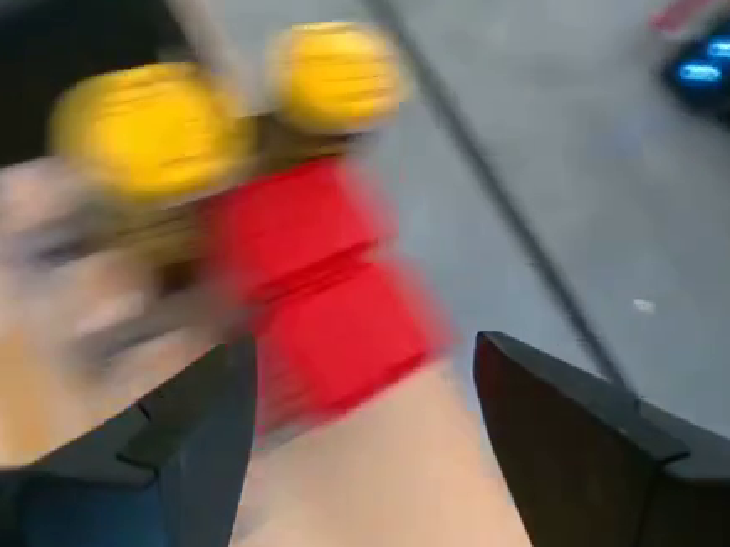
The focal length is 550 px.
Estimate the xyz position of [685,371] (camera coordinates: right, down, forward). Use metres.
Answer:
(0.956, 0.294, 1.722)

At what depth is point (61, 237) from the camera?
7.79 inches

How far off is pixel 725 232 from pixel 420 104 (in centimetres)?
123.4

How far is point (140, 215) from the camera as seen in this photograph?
0.179 meters

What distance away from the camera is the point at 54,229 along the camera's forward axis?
0.642ft

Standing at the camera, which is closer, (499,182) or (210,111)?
(210,111)

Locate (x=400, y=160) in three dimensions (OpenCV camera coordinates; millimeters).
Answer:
(99, -334, 1621)

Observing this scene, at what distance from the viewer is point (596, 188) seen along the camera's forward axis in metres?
1.908

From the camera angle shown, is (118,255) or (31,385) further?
(31,385)

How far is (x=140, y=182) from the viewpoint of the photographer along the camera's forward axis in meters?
0.165

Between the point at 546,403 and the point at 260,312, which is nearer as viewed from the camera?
the point at 546,403

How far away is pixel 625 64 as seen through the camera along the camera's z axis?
2.283 m

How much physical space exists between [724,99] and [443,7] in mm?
1181

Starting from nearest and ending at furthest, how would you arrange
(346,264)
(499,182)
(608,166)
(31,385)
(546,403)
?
(546,403) → (346,264) → (31,385) → (499,182) → (608,166)

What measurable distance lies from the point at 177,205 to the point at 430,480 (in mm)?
185

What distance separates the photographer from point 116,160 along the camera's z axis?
164 millimetres

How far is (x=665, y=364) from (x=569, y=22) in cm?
140.0

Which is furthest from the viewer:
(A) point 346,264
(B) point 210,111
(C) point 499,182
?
(C) point 499,182

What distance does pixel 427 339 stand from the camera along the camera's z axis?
21.1cm

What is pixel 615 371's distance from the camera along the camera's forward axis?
161.0 cm

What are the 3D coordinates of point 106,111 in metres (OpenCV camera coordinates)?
(-0.084, -0.053, 0.169)

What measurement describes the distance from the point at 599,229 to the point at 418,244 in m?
0.685

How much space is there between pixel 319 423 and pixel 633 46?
104.38 inches
